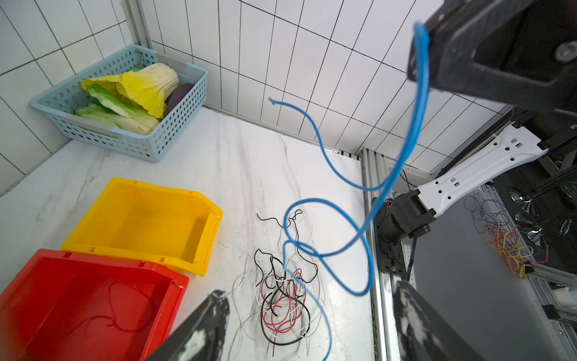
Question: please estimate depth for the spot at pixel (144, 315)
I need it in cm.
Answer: It's about 30.9 cm away.

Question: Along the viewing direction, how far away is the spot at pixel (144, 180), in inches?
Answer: Looks like 16.7 in.

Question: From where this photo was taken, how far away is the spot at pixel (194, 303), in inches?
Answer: The depth is 13.3 in.

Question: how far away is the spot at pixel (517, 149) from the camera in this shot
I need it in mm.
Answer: It's 344 mm away.

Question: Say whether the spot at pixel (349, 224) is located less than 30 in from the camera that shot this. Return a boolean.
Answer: True

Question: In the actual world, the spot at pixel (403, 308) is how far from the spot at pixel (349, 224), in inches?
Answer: Somewhere around 17.7 in.

